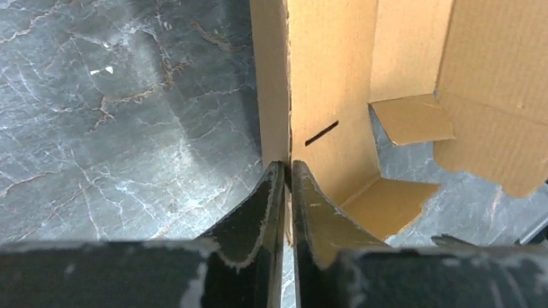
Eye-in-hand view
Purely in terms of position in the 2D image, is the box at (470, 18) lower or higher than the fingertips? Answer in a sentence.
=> In the 2D image, the box at (470, 18) appears higher than the fingertips.
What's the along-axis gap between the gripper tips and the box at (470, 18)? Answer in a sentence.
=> The forward offset of the box at (470, 18) from the gripper's fingertips along the gripper's axis is 0.115 metres.
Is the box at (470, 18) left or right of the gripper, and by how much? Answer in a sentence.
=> With respect to the gripper tips, the lateral displacement of the box at (470, 18) is 0.110 metres to the right.
